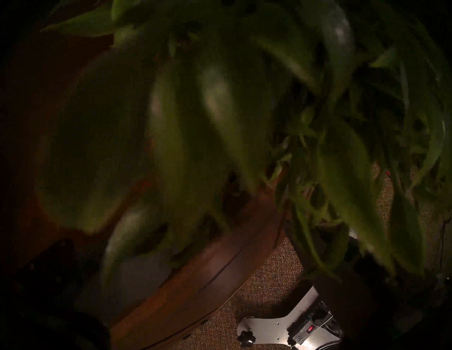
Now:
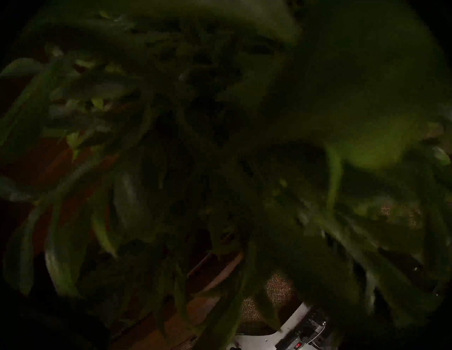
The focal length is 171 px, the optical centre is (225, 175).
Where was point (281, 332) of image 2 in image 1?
[293, 315]
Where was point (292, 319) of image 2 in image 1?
[303, 302]
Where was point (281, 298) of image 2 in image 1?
[292, 281]
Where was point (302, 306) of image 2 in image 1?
[312, 289]
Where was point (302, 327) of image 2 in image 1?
[315, 309]
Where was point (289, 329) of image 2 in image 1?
[301, 311]
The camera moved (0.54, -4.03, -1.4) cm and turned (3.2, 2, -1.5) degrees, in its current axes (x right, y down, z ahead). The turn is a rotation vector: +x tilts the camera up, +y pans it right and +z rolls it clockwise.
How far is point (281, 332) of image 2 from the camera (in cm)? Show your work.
In image 1: (293, 315)
Lens distortion: too large to triangulate
Depth by eye ≈ 55.1 cm
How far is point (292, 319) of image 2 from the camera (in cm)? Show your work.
In image 1: (303, 302)
Lens distortion: too large to triangulate
Depth by eye ≈ 57.1 cm
